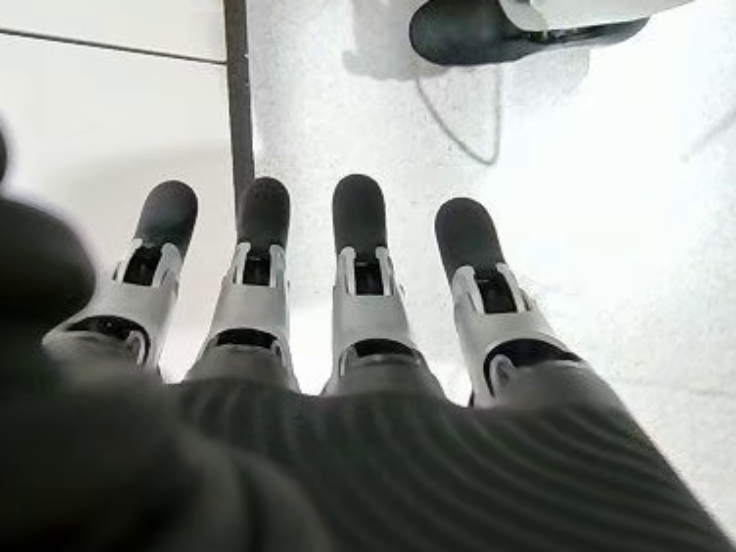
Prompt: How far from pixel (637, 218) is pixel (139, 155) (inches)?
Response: Best guess: 15.7 in.

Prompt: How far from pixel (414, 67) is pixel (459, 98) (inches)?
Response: Best guess: 1.9 in.

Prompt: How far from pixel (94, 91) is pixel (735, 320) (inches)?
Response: Best guess: 20.1 in.

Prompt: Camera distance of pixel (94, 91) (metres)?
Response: I'd say 0.329 m.

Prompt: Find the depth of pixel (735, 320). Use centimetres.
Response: Estimated at 52.5 cm.

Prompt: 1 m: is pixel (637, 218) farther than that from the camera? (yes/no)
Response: No

